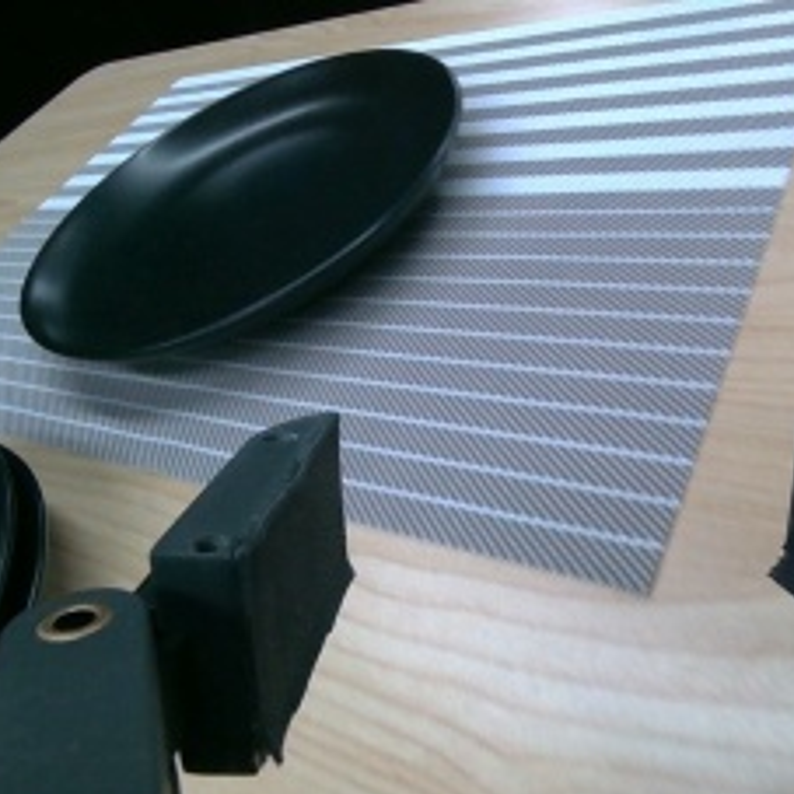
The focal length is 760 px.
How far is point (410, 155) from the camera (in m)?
0.331
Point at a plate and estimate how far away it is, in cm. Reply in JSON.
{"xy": [236, 218], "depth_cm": 36.3}
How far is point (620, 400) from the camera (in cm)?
21.6
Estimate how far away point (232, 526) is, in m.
0.073
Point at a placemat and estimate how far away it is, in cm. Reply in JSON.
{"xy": [515, 355], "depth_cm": 24.3}
